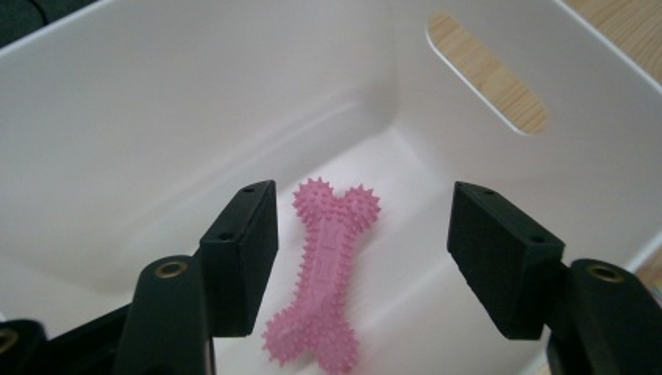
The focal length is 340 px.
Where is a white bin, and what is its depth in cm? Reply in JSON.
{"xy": [175, 100], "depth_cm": 18.7}
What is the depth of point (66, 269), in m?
0.20
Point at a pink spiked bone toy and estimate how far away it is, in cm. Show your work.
Position in the image: (309, 327)
Edges: (309, 349), (335, 198)
Span in the image = √((335 − 309)² + (349 − 198)²) = 153 px
Real span ≈ 9.1 cm
Depth = focal length × real span / span in the image = 340 × 9.1 / 153 = 20.2 cm
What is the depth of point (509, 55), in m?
0.15
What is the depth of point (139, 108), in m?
0.18
